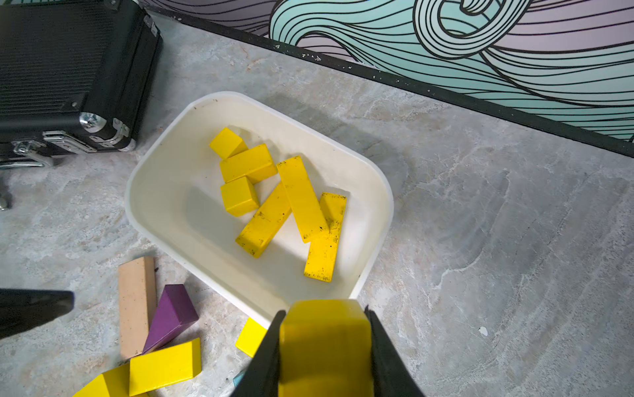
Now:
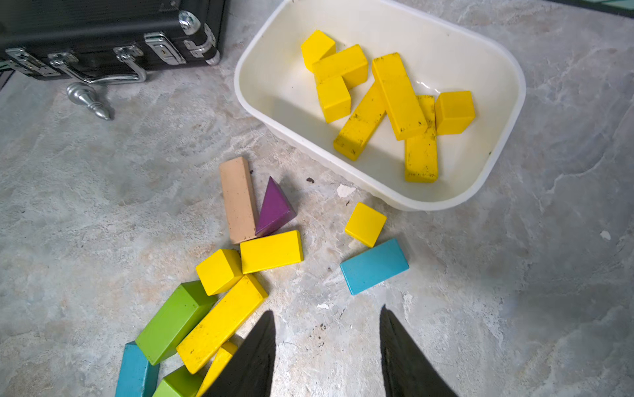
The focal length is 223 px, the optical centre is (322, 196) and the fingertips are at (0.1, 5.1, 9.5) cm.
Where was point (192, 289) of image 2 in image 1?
out of view
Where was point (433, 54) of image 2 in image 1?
[329, 160]
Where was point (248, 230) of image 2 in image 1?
[140, 344]
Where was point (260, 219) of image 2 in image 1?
[151, 333]
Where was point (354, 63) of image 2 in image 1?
[258, 163]
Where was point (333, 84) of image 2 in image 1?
[237, 184]
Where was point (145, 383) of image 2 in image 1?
out of view
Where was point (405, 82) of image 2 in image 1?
[307, 185]
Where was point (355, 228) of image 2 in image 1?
[244, 344]
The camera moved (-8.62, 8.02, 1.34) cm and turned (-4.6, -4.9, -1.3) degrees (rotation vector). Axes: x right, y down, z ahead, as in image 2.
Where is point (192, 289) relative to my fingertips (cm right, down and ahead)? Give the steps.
In image 1: out of view, so can't triangulate
Estimated depth: about 21.5 cm
Right of the camera: about -12.6 cm
Down from the camera: about 8.4 cm
From the fingertips = (right, down, depth) - fingertips = (-12.6, 8.4, 21.5) - (0.1, 5.1, 9.5) = (-12.7, 3.3, 12.0) cm
Would the fingertips close on that exact spot? no
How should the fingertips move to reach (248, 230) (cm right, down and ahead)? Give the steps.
In image 1: (140, 344)
Lens distortion: small, but non-square pixels can throw off triangulation
Estimated depth: about 23.3 cm
Right of the camera: about -7.7 cm
Down from the camera: about 3.4 cm
From the fingertips = (right, down, depth) - fingertips = (-7.7, 3.4, 23.3) - (0.1, 5.1, 9.5) = (-7.8, -1.7, 13.8) cm
Would the fingertips close on that exact spot? no
